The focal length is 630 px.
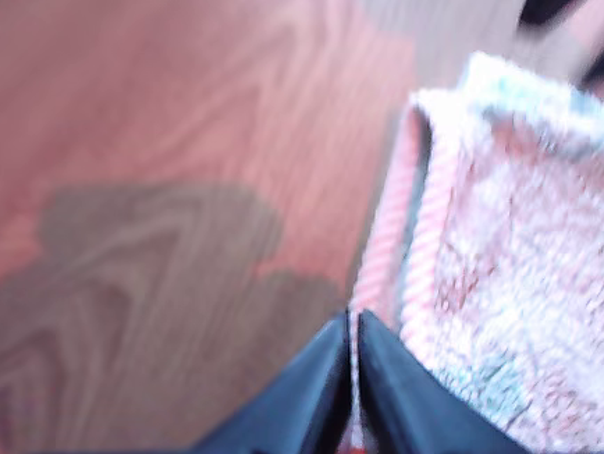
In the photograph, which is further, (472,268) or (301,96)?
(301,96)

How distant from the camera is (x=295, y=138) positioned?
0.884 feet

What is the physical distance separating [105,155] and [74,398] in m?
0.097

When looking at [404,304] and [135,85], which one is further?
[135,85]

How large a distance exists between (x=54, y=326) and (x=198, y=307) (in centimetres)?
5.4

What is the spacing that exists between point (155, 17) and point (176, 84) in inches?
1.41

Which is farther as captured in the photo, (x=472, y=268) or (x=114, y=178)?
(x=114, y=178)

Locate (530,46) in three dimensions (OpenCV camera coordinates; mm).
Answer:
(105, -83, 281)

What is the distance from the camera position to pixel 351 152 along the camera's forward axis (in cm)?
26.7

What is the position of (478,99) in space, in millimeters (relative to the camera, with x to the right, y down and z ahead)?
(69, -50, 242)

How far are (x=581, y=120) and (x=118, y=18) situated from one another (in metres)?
0.204

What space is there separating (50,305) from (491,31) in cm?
22.3

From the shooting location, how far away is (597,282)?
0.757 ft

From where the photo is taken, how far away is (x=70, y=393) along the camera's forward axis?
0.795 feet

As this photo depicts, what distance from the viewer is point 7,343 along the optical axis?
24.8 centimetres

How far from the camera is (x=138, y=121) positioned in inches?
10.71

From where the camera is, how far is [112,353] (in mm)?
246

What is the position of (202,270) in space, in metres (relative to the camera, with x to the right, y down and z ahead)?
(-0.040, 0.017, 0.254)

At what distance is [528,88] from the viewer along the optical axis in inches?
9.77

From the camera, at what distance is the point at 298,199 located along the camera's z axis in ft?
0.859

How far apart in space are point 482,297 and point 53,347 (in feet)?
0.530
